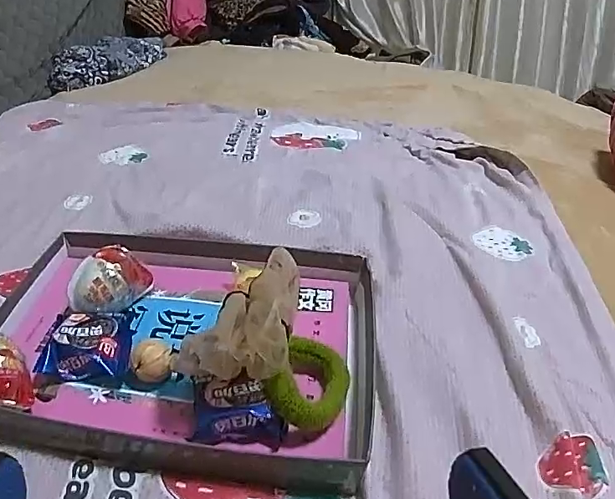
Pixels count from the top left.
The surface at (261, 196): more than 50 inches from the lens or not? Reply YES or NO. NO.
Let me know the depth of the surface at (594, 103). Approx. 1504 millimetres.
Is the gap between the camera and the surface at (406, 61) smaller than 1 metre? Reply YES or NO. NO.
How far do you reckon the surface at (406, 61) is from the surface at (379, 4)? Approx. 400 millimetres.
